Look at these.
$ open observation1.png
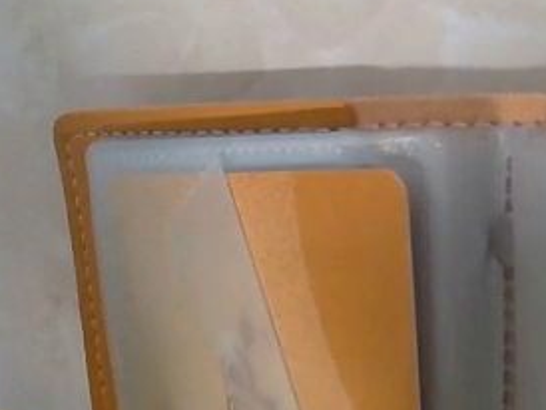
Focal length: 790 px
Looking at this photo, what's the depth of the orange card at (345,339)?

3.6 in, roughly.

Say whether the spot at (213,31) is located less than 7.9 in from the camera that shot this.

Yes

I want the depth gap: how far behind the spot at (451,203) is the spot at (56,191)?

2.6 in, approximately.

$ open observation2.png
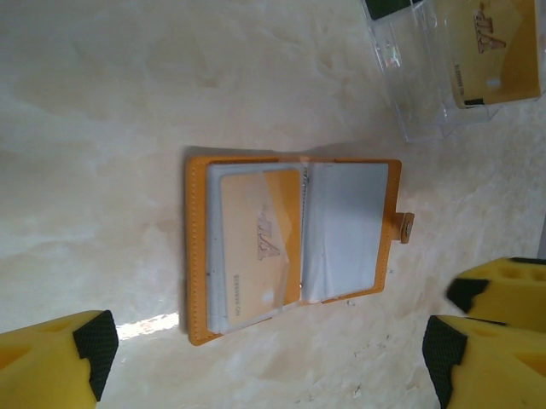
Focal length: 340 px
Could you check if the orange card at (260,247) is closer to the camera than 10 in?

Yes

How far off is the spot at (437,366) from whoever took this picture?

3.5 in, roughly.

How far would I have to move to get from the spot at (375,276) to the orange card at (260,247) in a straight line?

It's about 4.2 in.

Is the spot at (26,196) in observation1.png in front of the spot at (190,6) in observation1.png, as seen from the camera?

No

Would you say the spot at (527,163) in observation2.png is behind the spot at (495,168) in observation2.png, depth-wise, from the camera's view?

Yes

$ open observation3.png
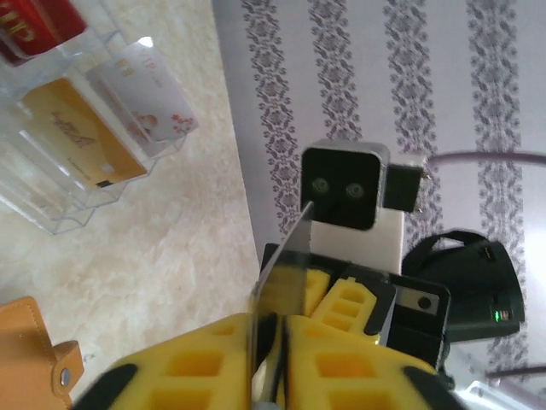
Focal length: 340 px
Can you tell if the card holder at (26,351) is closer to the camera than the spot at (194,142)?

Yes

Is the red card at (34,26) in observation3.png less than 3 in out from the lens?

No

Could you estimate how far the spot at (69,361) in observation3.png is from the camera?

Around 9.4 in.

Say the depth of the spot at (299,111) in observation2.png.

Around 8.2 in.

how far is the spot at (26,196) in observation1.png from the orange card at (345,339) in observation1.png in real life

About 3.4 in apart.

